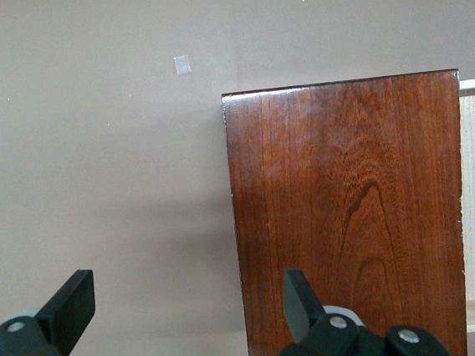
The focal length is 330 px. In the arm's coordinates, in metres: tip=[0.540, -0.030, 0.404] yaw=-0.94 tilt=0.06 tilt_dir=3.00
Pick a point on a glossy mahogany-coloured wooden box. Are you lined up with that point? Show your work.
Glossy mahogany-coloured wooden box: pixel (345, 167)
Going straight down, the gripper lands at: (213, 163)
Offset right in the picture ≈ 0.154 m
Offset up in the picture ≈ 0.024 m
Picture right, in the arm's axes = (cos(yaw), sin(yaw)) = (cos(-0.94), sin(-0.94)) = (0.590, -0.808)
Picture up, in the arm's axes = (-sin(yaw), cos(yaw)) = (0.808, 0.590)
Move = offset right * picture right + offset up * picture up = 0.154 * (0.590, -0.808) + 0.024 * (0.808, 0.590) = (0.110, -0.110) m
Target = tip + move = (0.540, -0.030) + (0.110, -0.110) = (0.650, -0.140) m
Distance to move = sqrt(0.110^2 + (-0.110)^2) = 0.156 m
Lined up (within 0.02 m)? 0.156 >= 0.02, so no
